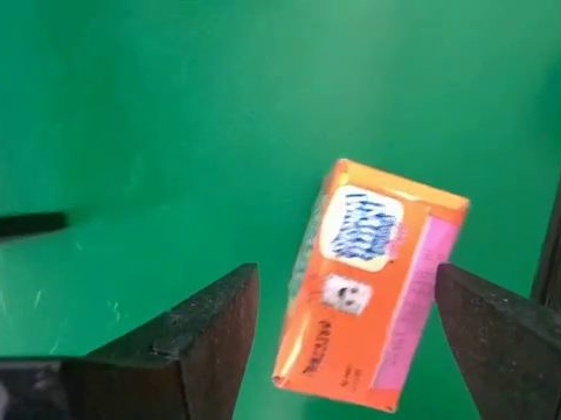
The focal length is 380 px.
Estimate the real-world distance between the point at <332, 240> and the point at <374, 285>. No need to be exact.

2 centimetres

checking depth order, the point at <153, 41> or the point at <423, 203> nearer the camera?
a: the point at <423, 203>
b: the point at <153, 41>

a

Need depth of the orange cereal box @ <369, 286> from the camera.
a: 11 centimetres
b: 4 centimetres
c: 7 centimetres
d: 17 centimetres

a

depth of the point at <521, 204>
a: 22 centimetres
b: 47 centimetres
c: 68 centimetres
d: 32 centimetres

a

